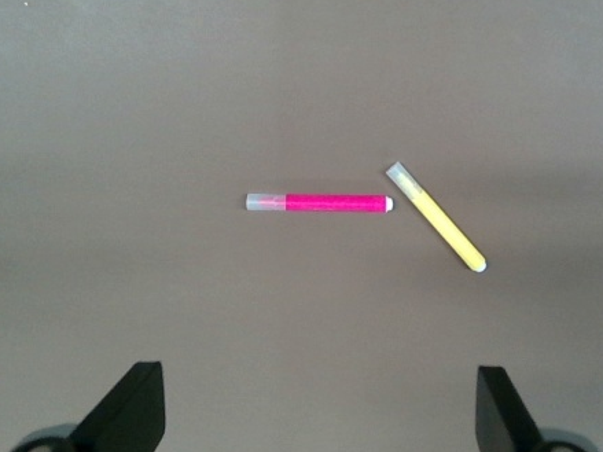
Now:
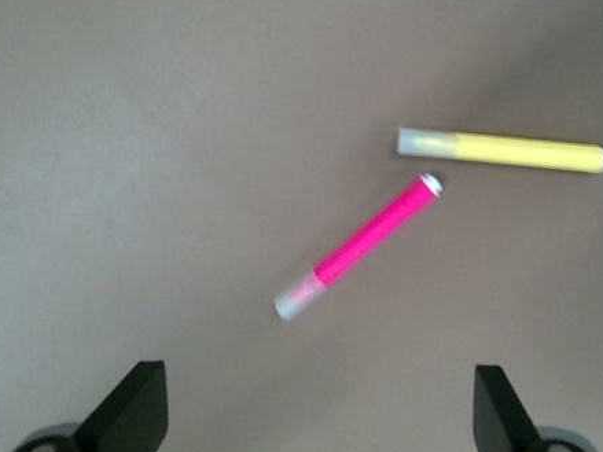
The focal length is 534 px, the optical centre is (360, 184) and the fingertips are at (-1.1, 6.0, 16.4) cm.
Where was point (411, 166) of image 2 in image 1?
[385, 186]
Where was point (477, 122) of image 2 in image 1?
[437, 192]
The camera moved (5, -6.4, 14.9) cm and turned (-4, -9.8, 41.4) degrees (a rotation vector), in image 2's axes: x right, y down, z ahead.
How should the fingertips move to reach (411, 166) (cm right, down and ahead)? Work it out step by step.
Match in image 1: (385, 186)
Lens distortion: small
Without the rotation = (385, 186) rotated by (4, 9.8, -41.4) degrees = (452, 102)
Parallax in y = 102 - 166 = -64 px
Pixels from centre = 102 - 184 = -82 px
Depth = (focal length * move down - pixels from centre * move ahead) / parallax = (534 * (-6.4) - (-82) * 14.9) / (-64) = (-3417.6 - (-1221.8)) / (-64) = -2195.8 / (-64) = 34.3 cm
Right of the camera = (x - centre x) * depth / focal length = (411 - 360) * 34.3 / 534 = 3.3 cm
Down from the camera = (y - centre y) * depth / focal length = (166 - 184) * 34.3 / 534 = -1.2 cm
Offset = (right, down, depth) - fingertips = (3.3, -1.2, 34.3) - (-1.1, 6.0, 16.4) = (4.4, -7.2, 17.9) cm
Between the fingers? no
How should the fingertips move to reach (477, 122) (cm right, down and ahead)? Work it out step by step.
Match in image 1: (437, 192)
Lens distortion: small
Without the rotation = (437, 192) rotated by (4, 9.8, -41.4) degrees = (498, 70)
Parallax in y = 70 - 122 = -52 px
Pixels from centre = 70 - 184 = -114 px
Depth = (focal length * move down - pixels from centre * move ahead) / parallax = (534 * (-6.4) - (-114) * 14.9) / (-52) = (-3417.6 - (-1698.6)) / (-52) = -1719 / (-52) = 33.1 cm
Right of the camera = (x - centre x) * depth / focal length = (477 - 360) * 33.1 / 534 = 7.3 cm
Down from the camera = (y - centre y) * depth / focal length = (122 - 184) * 33.1 / 534 = -3.8 cm
Offset = (right, down, depth) - fingertips = (7.3, -3.8, 33.1) - (-1.1, 6.0, 16.4) = (8.4, -9.8, 16.7) cm
Between the fingers? no
